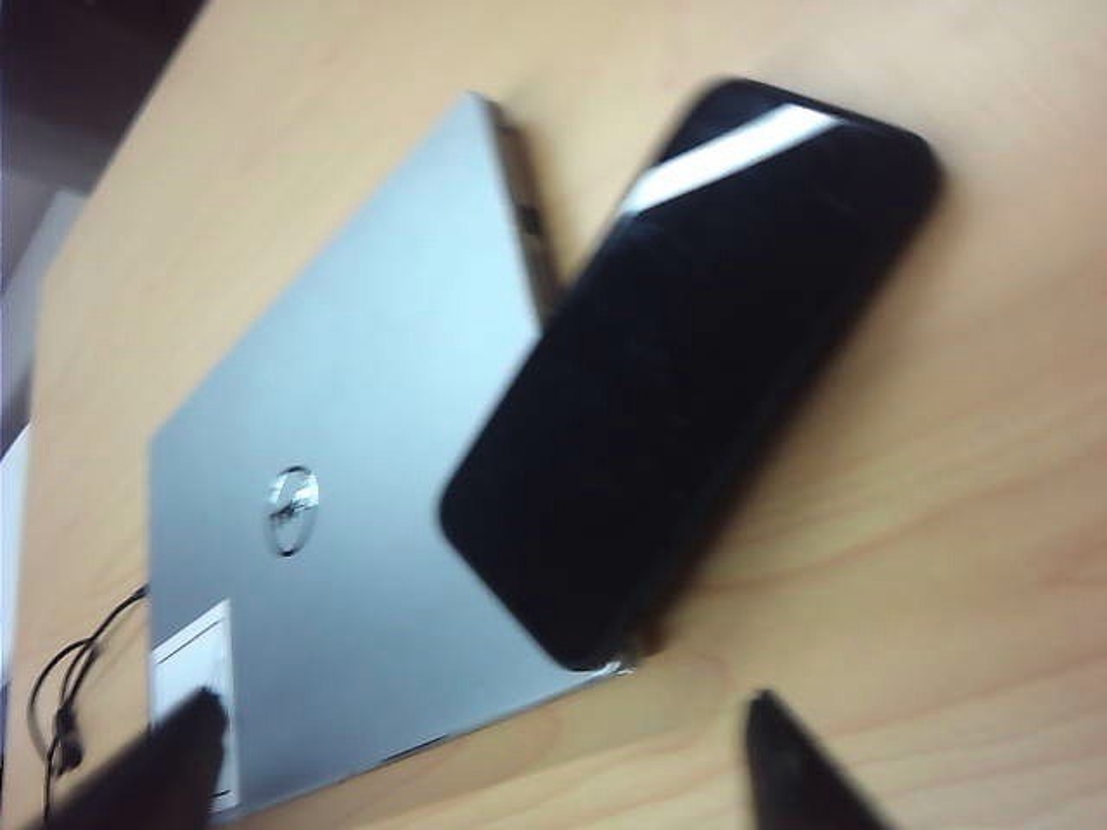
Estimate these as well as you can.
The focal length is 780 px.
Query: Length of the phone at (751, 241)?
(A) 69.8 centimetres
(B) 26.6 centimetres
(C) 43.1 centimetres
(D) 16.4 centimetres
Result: (D) 16.4 centimetres
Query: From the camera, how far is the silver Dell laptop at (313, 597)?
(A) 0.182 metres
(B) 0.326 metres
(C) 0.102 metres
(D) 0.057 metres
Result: (B) 0.326 metres
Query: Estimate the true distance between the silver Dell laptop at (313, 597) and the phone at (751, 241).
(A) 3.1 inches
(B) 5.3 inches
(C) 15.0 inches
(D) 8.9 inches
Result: (D) 8.9 inches
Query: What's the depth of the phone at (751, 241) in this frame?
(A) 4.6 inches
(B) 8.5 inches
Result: (B) 8.5 inches
